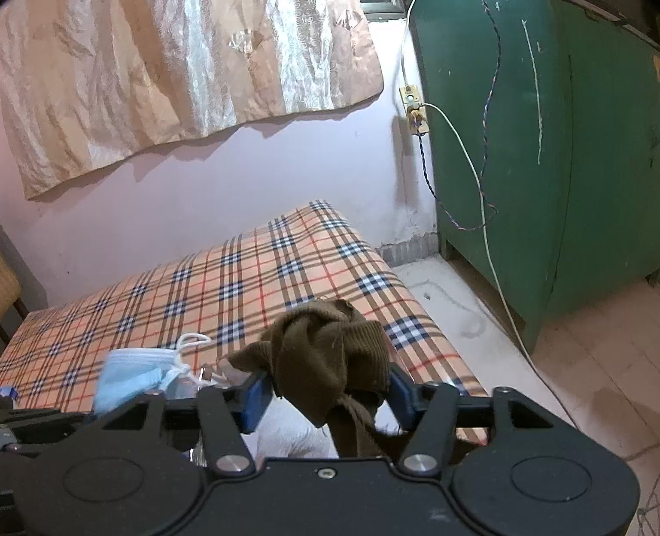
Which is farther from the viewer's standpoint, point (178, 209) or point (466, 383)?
point (178, 209)

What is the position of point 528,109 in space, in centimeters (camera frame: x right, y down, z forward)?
(38.5, -32.1, 48.3)

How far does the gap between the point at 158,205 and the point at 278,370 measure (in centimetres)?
98.1

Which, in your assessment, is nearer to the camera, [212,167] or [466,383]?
[466,383]

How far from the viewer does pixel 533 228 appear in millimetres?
598

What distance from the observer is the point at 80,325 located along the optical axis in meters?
0.461

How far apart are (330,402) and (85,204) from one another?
44.17 inches

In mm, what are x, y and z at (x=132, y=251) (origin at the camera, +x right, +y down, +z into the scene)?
(-673, -70, 950)

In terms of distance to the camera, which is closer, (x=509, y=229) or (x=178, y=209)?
(x=509, y=229)

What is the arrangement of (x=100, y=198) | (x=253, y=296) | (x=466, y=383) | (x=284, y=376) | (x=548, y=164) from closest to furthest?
(x=284, y=376), (x=466, y=383), (x=253, y=296), (x=548, y=164), (x=100, y=198)

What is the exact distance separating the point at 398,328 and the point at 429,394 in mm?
235

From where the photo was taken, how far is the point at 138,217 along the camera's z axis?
906 mm

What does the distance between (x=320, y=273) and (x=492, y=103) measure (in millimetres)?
552

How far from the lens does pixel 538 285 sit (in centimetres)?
62.9

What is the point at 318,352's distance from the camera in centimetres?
11.2

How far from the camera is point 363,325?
12.3 centimetres

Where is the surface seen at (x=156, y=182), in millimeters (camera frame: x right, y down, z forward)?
(-538, -278, 870)

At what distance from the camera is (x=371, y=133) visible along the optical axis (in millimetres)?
949

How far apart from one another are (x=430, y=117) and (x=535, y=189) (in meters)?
0.431

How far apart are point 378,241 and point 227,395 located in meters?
1.075

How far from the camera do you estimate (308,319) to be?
0.120 metres

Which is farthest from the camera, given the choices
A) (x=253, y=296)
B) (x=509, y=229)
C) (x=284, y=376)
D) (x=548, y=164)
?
(x=509, y=229)

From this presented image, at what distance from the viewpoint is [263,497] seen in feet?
0.145
